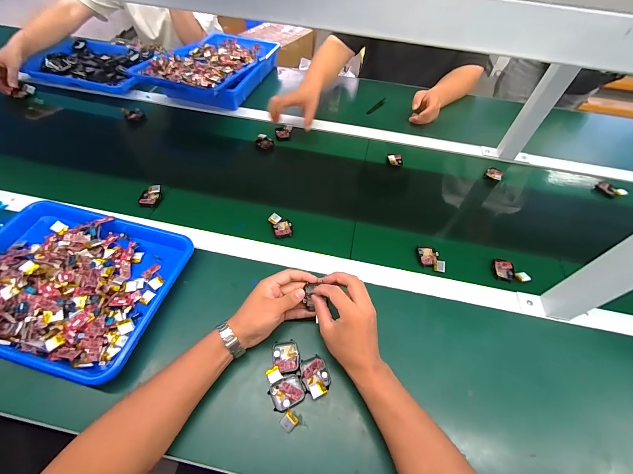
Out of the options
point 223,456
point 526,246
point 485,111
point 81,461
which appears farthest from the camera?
point 526,246

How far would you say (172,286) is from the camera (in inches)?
18.76

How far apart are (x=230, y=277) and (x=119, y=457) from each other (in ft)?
0.861

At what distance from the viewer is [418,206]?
4.122 ft

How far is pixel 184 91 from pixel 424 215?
985 millimetres

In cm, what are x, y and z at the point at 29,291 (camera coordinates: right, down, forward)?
(-41.7, 8.0, 42.7)

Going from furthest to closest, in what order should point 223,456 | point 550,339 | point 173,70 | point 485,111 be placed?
point 485,111
point 173,70
point 550,339
point 223,456

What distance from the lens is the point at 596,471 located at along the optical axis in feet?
1.210

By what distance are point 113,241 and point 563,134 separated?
1326 millimetres

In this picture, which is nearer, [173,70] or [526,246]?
[173,70]

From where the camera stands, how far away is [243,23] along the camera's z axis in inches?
85.22

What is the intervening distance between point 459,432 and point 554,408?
144 mm

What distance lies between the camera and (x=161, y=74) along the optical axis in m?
0.739

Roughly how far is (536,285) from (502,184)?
823mm

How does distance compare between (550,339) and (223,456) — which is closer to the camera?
(223,456)

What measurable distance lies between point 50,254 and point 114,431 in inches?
12.59

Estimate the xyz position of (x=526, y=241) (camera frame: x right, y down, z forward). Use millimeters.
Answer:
(850, 19, 1191)

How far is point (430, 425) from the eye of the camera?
0.344m

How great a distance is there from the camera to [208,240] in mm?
631

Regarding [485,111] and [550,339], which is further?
[485,111]

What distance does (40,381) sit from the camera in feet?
1.648

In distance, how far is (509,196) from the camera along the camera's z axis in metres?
1.212

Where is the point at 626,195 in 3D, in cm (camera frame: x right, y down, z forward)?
(71.2, -9.6, 67.4)
